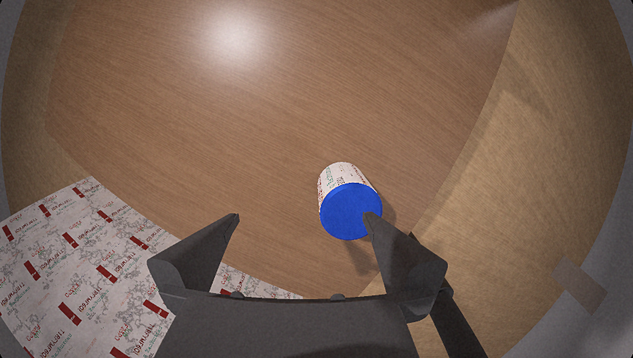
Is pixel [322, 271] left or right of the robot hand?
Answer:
right
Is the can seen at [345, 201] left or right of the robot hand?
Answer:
right
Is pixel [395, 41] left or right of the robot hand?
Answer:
right
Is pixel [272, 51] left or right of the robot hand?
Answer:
left
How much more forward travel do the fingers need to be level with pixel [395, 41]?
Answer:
20.4 cm
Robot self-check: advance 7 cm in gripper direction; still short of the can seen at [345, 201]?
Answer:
yes
